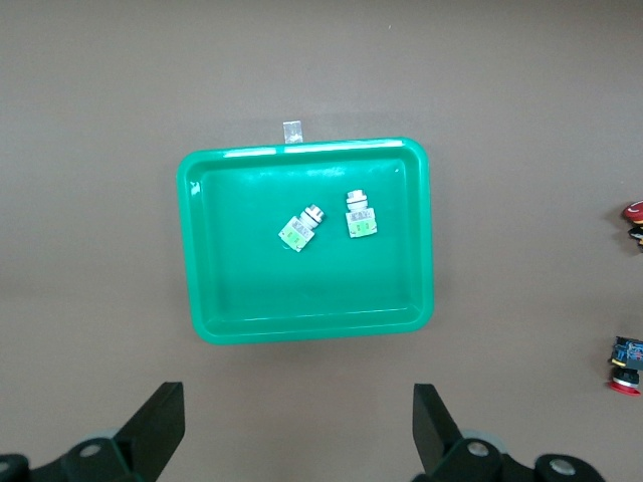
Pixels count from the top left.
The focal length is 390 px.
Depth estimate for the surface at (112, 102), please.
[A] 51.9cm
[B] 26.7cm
A
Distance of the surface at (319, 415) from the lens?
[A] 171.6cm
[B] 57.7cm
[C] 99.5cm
B
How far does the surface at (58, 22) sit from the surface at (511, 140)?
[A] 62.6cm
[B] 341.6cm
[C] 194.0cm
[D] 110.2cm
A
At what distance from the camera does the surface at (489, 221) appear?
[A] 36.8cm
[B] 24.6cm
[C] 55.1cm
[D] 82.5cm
C
